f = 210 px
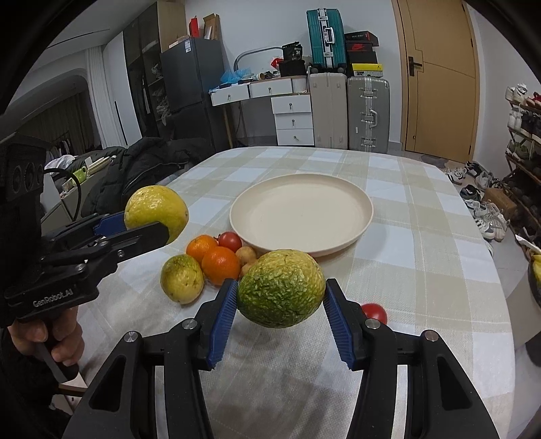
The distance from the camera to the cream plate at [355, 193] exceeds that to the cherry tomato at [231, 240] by 61 mm.
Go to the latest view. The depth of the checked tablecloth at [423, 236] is 235 mm.
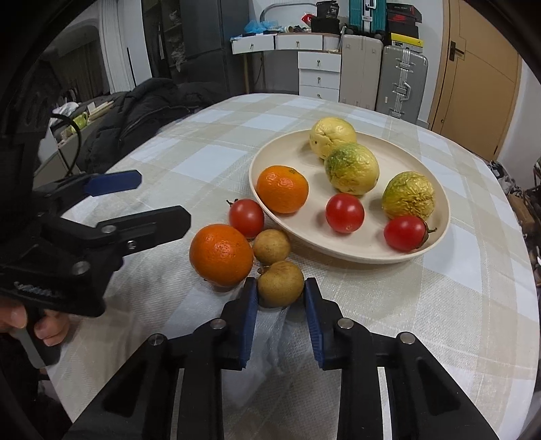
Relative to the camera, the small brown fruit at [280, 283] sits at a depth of 110 mm.
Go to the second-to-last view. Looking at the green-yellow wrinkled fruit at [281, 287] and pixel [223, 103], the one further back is pixel [223, 103].
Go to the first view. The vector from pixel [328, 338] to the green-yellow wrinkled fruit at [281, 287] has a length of 96 mm.
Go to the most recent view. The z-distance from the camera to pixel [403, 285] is 131 mm.
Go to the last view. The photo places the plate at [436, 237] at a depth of 127 mm.
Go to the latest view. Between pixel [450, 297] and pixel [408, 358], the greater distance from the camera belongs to pixel [450, 297].
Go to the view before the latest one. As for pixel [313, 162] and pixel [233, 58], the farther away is pixel [233, 58].
